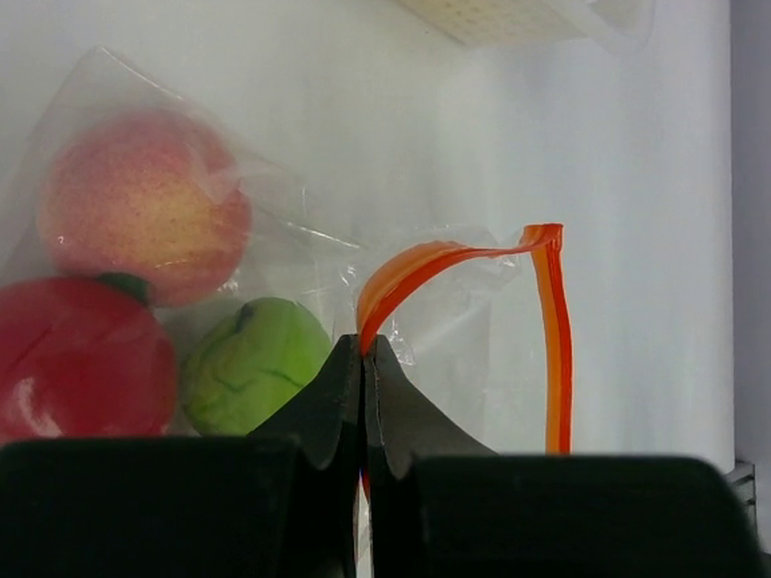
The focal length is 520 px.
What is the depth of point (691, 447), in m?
0.55
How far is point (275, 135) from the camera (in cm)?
26.8
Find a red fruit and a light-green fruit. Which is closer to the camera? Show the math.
Red fruit: at (51, 357), depth: about 18.5 cm
Light-green fruit: at (259, 357), depth: about 21.8 cm
Depths: 18.5 < 21.8
Closer: red fruit
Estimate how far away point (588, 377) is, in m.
0.43
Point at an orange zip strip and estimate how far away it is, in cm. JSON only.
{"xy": [422, 261], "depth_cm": 15.2}
